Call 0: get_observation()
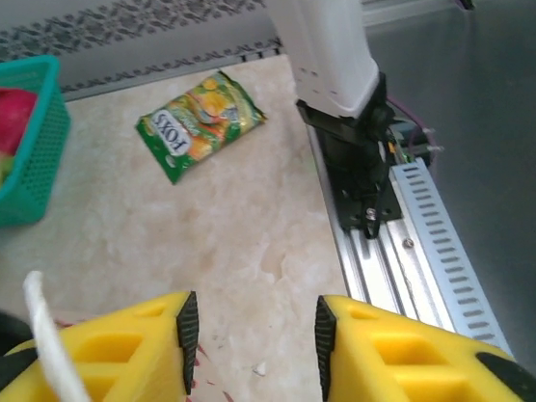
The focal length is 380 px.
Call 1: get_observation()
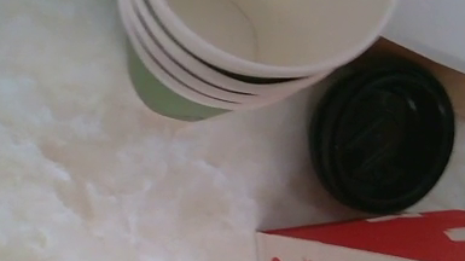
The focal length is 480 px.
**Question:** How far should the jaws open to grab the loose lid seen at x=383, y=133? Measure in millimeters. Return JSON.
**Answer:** {"estimate_mm": 93}

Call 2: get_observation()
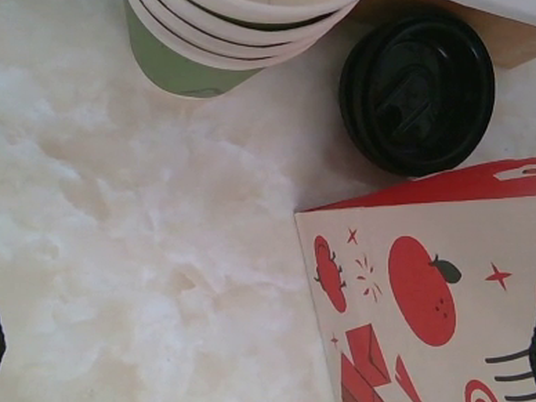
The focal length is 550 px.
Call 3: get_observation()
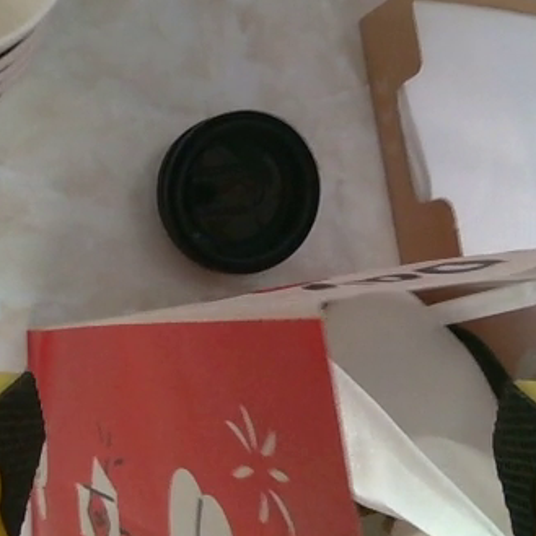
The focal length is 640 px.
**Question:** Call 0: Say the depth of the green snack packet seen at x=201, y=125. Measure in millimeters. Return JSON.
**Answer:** {"estimate_mm": 534}

